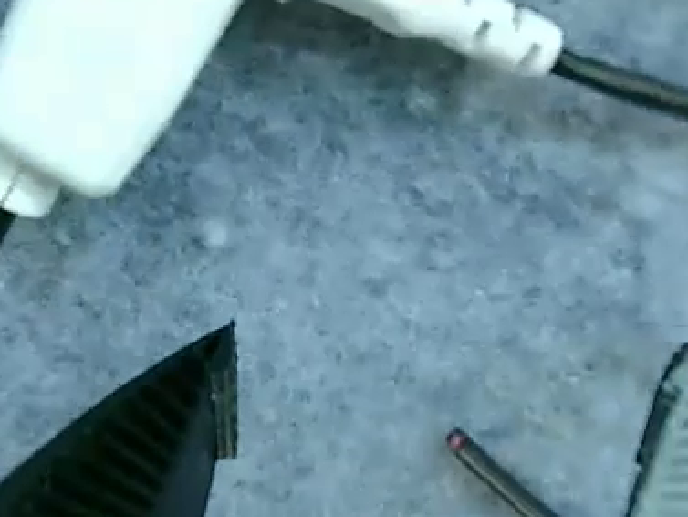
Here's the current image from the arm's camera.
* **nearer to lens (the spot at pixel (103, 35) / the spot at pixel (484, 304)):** the spot at pixel (103, 35)
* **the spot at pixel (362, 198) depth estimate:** 129 millimetres
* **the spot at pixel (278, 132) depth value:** 125 millimetres
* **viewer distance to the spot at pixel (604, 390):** 142 millimetres
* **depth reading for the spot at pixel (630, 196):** 132 millimetres
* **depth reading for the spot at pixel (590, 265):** 135 millimetres
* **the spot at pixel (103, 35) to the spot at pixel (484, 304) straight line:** 74 millimetres
